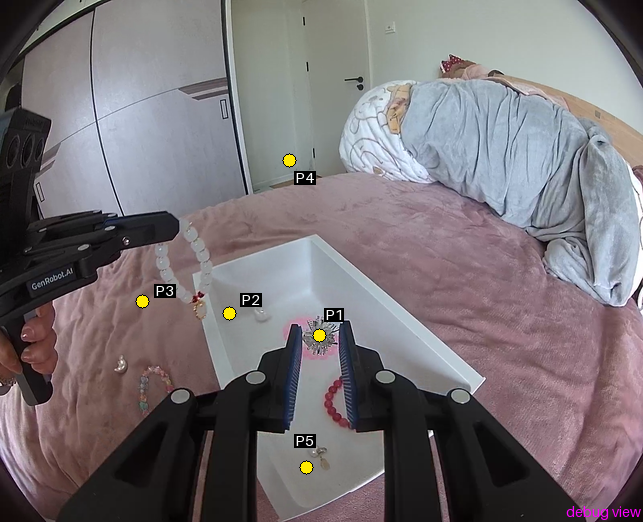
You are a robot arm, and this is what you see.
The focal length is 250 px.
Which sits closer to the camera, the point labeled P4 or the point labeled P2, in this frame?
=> That would be the point labeled P2.
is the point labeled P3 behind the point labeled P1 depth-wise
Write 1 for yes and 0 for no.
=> 1
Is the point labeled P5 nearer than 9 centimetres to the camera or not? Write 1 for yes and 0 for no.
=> 0
